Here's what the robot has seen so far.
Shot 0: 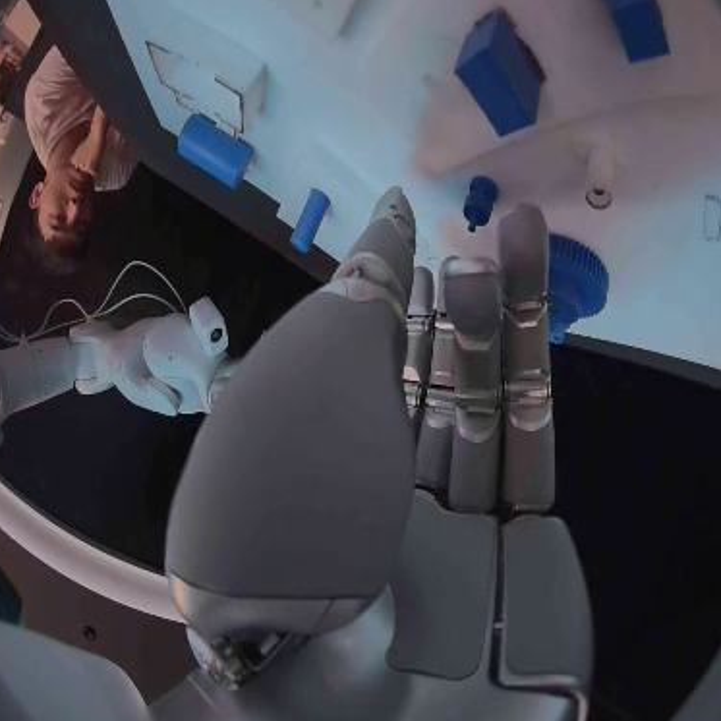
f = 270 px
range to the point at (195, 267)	63.2 centimetres
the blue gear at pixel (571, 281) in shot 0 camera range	10.8 centimetres
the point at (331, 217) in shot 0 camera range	20.7 centimetres
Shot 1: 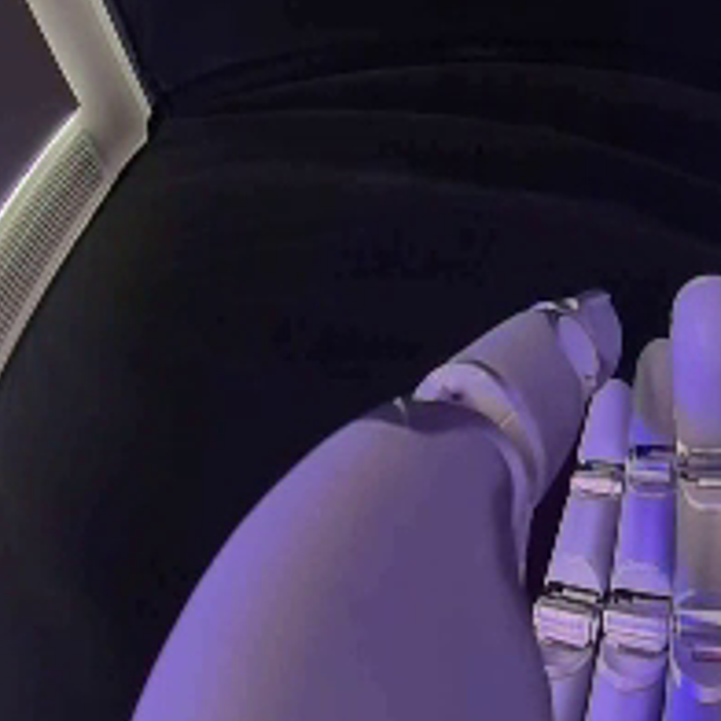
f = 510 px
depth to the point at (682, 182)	69.0 centimetres
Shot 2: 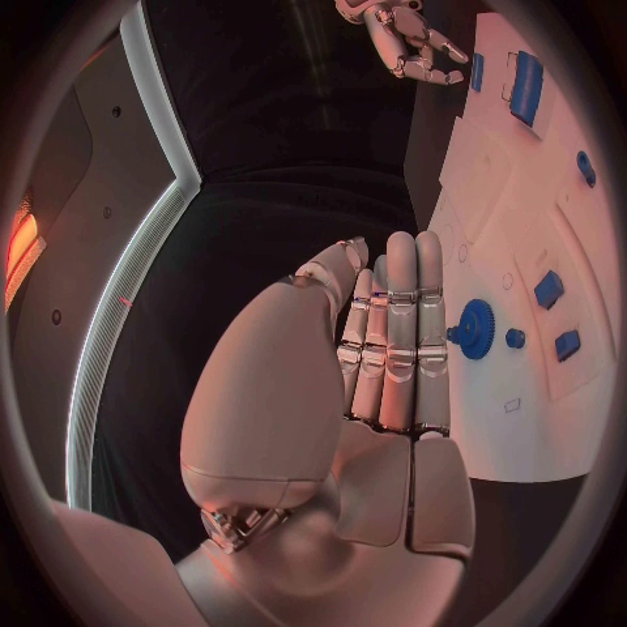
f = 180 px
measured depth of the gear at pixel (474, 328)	15.5 centimetres
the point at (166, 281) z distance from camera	84.0 centimetres
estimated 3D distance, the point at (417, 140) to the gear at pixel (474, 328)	48.5 centimetres
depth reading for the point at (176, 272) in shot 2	84.0 centimetres
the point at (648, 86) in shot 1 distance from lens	80.8 centimetres
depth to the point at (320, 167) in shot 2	89.1 centimetres
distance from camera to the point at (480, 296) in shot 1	71.5 centimetres
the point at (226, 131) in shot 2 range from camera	82.9 centimetres
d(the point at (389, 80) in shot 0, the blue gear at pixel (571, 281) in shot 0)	11.6 centimetres
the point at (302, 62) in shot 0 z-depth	8.6 centimetres
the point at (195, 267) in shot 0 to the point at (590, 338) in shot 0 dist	82.4 centimetres
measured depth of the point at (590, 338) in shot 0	16.9 centimetres
